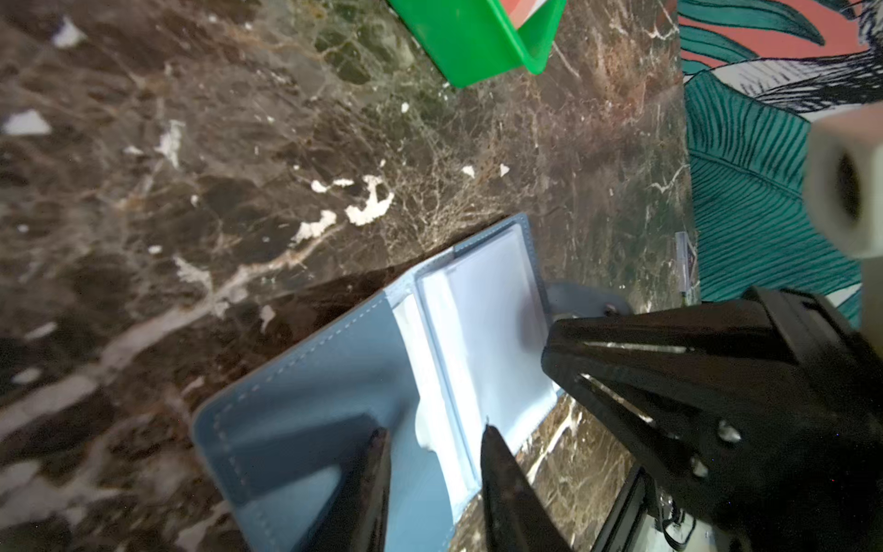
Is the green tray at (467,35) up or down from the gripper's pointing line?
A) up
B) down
A)

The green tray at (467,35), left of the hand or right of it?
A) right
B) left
A)

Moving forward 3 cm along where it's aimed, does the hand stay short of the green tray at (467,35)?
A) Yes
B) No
A)

